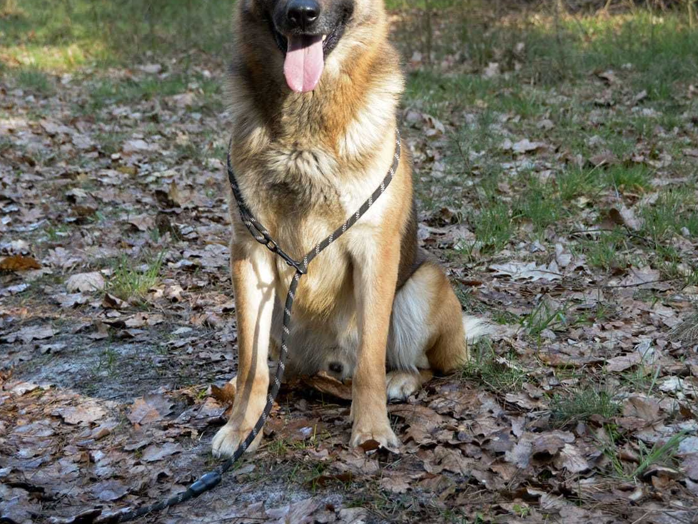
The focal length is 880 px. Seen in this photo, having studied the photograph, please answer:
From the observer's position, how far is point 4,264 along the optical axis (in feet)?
18.9

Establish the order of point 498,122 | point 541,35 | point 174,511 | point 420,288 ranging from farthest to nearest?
1. point 541,35
2. point 498,122
3. point 420,288
4. point 174,511

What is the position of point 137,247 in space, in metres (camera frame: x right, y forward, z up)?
(-1.44, 6.05, 0.10)

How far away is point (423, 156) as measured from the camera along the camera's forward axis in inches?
302

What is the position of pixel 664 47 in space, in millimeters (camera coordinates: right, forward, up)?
(3860, 10437, 2621)

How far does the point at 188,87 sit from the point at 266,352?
7.22 metres

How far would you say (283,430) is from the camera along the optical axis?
3.86 meters

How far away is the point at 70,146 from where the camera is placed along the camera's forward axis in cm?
828

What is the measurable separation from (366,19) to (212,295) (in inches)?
86.9

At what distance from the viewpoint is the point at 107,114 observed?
30.7 ft

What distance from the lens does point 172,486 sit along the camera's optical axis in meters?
3.57

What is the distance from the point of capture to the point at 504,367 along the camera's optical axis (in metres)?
4.18

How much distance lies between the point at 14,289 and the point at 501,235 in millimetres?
3119

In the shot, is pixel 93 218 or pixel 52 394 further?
pixel 93 218

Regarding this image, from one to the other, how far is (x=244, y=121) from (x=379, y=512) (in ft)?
5.62

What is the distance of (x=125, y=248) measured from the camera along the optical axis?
6.06 meters

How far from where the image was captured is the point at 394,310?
13.3ft

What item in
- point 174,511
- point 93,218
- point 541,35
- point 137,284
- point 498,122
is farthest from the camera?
point 541,35

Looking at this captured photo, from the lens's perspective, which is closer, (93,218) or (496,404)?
(496,404)

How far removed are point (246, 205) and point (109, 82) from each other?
25.4 ft

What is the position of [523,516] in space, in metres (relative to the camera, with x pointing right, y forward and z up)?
(0.59, 3.01, -0.86)

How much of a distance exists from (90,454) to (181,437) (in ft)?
1.24

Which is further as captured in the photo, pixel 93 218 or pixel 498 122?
pixel 498 122
